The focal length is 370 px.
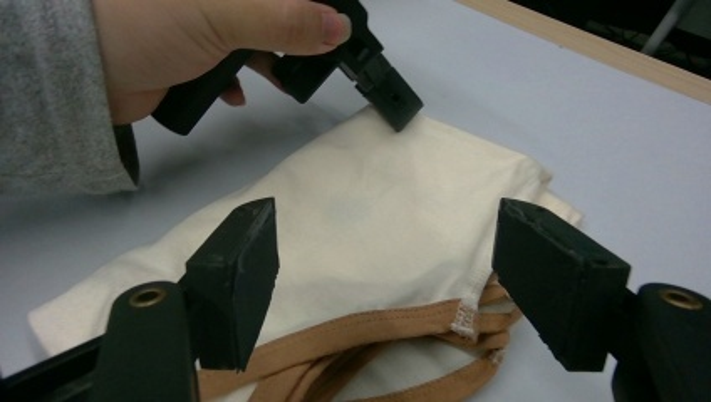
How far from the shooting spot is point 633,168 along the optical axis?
9.06 inches

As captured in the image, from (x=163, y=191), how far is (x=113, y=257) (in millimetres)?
44

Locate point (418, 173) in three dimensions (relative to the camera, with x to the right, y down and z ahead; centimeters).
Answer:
(3.9, -1.6, 22.2)

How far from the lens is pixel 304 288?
17.0cm

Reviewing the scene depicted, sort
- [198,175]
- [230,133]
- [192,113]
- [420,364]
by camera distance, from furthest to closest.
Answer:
1. [230,133]
2. [198,175]
3. [192,113]
4. [420,364]

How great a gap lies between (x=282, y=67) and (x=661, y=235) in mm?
228

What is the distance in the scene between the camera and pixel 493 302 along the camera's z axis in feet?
0.52

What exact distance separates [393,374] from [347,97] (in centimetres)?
19.1

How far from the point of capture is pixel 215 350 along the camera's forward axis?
2.68 inches

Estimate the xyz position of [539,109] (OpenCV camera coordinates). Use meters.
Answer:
(0.135, -0.067, 0.266)

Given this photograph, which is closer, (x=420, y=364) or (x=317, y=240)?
(x=420, y=364)

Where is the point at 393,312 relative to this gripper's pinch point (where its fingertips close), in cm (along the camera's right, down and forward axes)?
(0.6, 3.8, 3.1)

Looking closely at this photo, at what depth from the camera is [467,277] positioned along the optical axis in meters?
0.17

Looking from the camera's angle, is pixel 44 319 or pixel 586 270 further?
pixel 44 319

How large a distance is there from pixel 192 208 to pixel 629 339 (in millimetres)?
196

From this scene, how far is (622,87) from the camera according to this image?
0.946 feet

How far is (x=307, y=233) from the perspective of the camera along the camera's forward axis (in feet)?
0.63

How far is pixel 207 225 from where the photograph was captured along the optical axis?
19.1 cm

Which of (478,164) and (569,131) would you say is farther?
(569,131)

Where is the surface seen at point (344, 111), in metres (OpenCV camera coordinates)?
(-0.007, -0.063, 0.258)

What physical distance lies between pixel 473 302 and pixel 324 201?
0.10 meters

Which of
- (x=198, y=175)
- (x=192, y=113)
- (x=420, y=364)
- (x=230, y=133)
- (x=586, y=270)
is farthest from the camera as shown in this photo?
(x=230, y=133)

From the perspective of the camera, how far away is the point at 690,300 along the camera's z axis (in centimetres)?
6.2

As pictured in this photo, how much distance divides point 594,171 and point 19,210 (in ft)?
1.10

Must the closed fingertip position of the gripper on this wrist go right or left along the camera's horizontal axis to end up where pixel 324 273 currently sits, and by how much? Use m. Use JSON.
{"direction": "left", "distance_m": 0.023}

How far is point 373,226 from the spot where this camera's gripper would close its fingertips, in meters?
0.08

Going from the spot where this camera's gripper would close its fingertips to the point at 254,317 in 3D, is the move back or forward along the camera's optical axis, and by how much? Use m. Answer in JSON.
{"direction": "back", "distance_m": 0.037}
